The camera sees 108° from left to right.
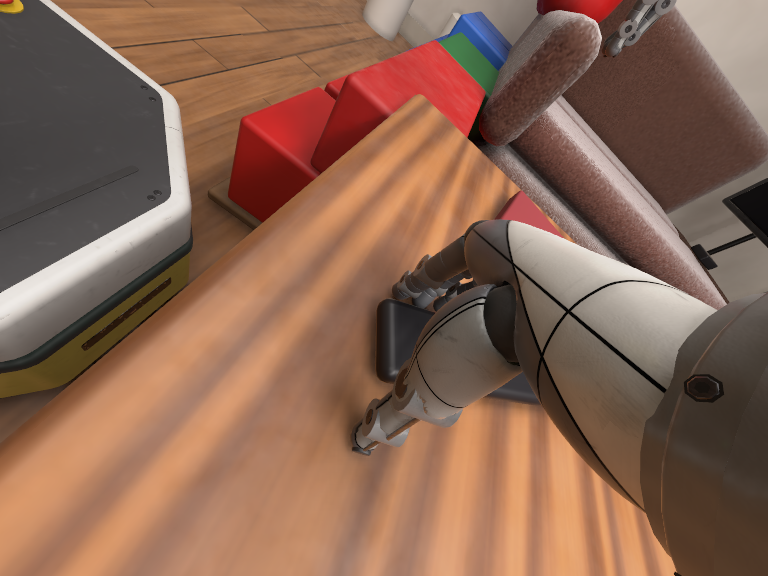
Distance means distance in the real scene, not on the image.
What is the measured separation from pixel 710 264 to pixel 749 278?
4.534ft

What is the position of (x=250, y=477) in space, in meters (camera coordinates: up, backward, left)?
(-0.086, -0.126, 0.060)

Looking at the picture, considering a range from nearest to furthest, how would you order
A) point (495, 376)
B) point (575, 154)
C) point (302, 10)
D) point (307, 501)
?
1. point (495, 376)
2. point (307, 501)
3. point (575, 154)
4. point (302, 10)

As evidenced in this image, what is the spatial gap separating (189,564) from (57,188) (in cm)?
40.3

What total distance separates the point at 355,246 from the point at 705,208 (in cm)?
342.6

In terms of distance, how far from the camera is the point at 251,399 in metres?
0.140

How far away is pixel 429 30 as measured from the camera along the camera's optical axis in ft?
6.936

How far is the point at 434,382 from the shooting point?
9.6cm

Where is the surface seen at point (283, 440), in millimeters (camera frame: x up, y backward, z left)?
(-76, -140, 50)

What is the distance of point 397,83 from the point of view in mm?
496

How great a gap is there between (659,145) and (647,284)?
6.992 ft

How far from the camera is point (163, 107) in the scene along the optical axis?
421 mm

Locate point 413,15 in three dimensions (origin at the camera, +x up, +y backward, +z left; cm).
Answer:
(204.1, -208.7, -22.1)

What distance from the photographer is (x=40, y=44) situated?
0.364 m

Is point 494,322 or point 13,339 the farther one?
point 13,339

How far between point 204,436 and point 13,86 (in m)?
0.504

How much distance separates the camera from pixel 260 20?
1.169 meters

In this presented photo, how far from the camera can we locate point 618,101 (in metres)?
1.415

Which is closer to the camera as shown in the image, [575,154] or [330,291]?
[330,291]

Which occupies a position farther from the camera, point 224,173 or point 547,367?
point 224,173

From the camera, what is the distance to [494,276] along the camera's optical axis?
93 millimetres

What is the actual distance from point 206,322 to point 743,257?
3.971 meters

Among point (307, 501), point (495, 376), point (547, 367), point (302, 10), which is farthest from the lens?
point (302, 10)
